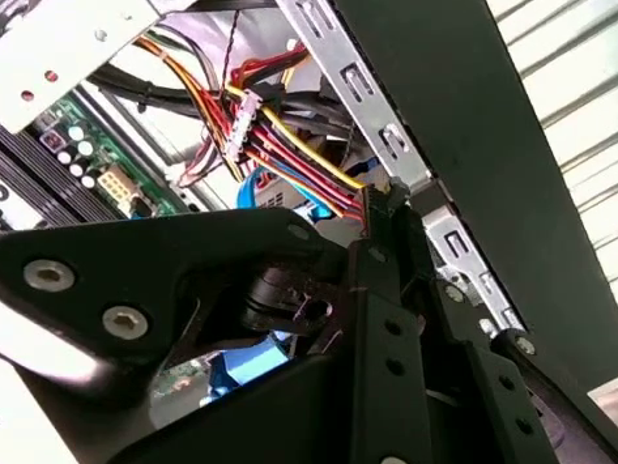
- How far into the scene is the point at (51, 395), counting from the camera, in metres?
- Roughly 0.069 metres.
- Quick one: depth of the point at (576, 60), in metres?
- Roughly 0.320 metres.
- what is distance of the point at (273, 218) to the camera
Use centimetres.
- Roughly 11.5 centimetres.
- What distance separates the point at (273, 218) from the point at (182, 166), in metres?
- Roughly 0.223 metres.
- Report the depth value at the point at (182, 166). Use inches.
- Roughly 12.7 inches.
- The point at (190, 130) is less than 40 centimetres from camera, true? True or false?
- True.
